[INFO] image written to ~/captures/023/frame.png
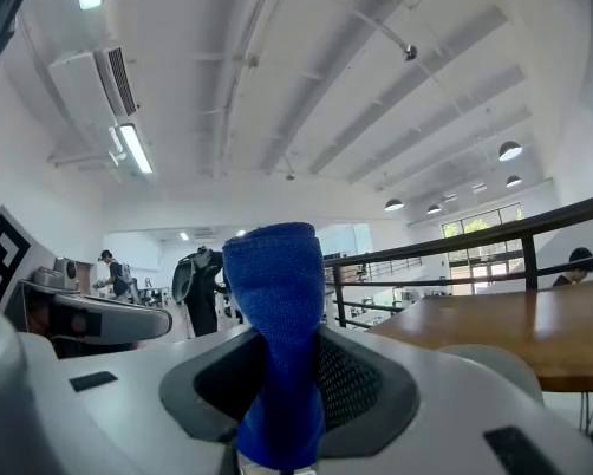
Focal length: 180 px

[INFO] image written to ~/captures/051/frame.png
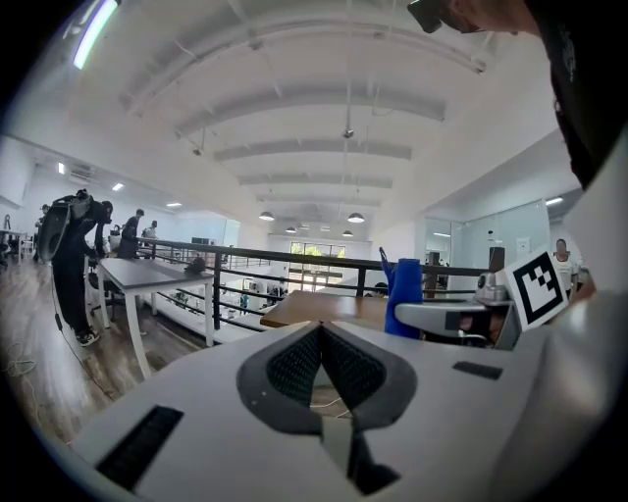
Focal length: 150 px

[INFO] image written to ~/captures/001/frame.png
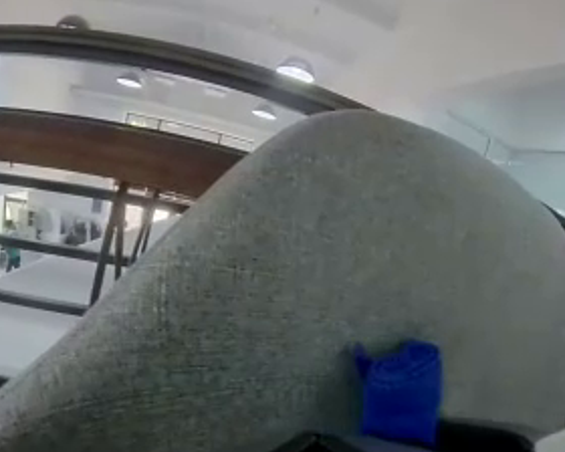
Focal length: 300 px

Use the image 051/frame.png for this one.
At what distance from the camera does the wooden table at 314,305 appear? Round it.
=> 83 centimetres.
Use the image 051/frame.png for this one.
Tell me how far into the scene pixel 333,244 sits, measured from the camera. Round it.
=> I'd say 673 centimetres.
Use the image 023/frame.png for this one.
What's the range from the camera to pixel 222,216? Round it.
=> That's 410 centimetres.
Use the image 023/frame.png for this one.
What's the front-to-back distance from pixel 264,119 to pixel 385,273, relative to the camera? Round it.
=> That's about 300 centimetres.
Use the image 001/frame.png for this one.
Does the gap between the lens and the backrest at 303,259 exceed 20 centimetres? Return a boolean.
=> False
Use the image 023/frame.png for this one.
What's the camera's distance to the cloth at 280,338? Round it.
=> The camera is 9 centimetres from the cloth at 280,338.
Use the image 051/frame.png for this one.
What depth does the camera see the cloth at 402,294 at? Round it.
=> 16 centimetres from the camera.
